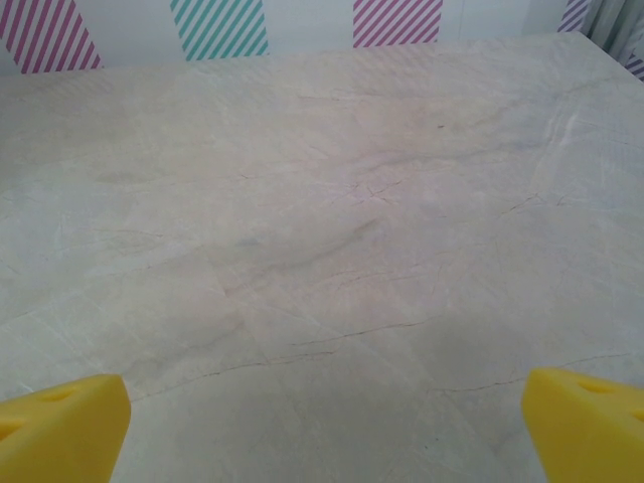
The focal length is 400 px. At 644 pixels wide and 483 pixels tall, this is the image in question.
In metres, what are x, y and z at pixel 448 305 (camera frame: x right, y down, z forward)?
(0.064, 0.030, 0.192)

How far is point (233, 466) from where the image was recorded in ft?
0.49

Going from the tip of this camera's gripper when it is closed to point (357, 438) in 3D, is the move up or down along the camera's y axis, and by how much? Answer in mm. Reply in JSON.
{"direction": "down", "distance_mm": 42}

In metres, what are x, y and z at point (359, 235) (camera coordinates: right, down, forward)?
(0.024, -0.004, 0.225)

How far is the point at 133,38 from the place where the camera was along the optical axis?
0.39m

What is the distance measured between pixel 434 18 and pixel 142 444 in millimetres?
428

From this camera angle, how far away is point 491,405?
0.16 metres

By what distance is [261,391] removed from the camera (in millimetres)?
169

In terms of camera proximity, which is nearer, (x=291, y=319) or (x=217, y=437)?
(x=217, y=437)

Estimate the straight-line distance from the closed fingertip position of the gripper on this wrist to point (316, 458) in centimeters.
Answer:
7.5

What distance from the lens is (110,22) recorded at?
0.38 metres

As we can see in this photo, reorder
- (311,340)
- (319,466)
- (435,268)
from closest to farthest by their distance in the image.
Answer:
(319,466), (311,340), (435,268)

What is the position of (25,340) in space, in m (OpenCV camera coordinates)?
(-0.143, 0.048, 0.192)

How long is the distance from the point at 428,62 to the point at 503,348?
284mm

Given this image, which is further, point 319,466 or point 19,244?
point 19,244

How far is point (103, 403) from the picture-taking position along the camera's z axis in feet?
0.27

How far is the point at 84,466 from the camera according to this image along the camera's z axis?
0.08m

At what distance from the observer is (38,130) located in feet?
1.06

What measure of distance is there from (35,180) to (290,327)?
8.82 inches

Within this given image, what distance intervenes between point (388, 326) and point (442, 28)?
1.140 feet

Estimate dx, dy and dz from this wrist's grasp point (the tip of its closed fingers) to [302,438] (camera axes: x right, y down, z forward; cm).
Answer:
(-0.7, 4.2, 6.3)

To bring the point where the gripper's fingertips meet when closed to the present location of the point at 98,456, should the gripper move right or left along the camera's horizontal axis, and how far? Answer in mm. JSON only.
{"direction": "left", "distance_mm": 47}

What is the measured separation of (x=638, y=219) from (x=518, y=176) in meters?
0.07

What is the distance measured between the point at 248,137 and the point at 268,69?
0.364ft

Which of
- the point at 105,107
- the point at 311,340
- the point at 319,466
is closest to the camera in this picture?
the point at 319,466

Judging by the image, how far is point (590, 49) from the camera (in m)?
0.36

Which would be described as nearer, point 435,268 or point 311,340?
point 311,340
